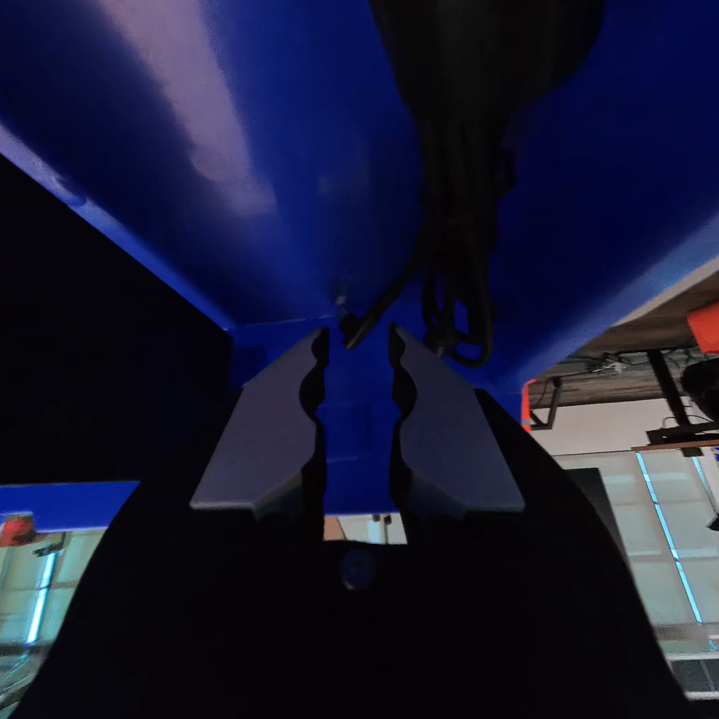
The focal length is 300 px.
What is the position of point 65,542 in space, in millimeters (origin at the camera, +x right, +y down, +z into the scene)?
(-3982, 2474, 4089)

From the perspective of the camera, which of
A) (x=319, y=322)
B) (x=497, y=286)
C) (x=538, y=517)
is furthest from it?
(x=319, y=322)

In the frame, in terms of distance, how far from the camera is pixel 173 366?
0.399 feet

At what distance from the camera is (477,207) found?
7.6 cm

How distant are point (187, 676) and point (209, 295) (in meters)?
0.132

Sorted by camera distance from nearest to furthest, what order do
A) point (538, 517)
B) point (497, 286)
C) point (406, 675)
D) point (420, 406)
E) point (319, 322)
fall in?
point (406, 675)
point (538, 517)
point (420, 406)
point (497, 286)
point (319, 322)

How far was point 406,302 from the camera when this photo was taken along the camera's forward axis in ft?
0.484

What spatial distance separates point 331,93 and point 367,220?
39mm

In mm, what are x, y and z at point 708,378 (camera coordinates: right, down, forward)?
(2670, 142, 2309)

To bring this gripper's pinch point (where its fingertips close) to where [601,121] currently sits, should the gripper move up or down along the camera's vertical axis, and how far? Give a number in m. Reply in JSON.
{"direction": "up", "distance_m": 0.028}

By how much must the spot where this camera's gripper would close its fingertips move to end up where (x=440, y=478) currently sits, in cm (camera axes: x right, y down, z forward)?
(1.8, 4.2, -8.4)

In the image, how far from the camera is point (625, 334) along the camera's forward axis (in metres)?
2.137

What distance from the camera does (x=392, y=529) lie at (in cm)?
437.0

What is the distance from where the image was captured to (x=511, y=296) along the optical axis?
102mm

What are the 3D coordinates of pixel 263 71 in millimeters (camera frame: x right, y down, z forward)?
(-21, -63, 66)

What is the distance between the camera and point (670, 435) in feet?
6.900

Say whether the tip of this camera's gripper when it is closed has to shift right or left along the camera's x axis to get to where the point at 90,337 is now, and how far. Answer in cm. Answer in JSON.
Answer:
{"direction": "left", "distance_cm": 8.2}

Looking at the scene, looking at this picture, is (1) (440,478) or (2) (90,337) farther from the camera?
(2) (90,337)

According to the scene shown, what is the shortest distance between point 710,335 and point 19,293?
265.0 cm

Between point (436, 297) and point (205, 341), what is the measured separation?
107 mm

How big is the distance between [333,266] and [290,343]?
0.163 ft

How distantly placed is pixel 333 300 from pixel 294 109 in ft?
0.271

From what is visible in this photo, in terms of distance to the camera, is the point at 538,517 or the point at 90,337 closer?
the point at 538,517

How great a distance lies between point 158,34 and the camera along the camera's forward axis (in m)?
0.059

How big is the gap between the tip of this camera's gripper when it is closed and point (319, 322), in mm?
24

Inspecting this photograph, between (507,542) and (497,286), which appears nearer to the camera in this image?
(507,542)

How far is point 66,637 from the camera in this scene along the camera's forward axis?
0.045m
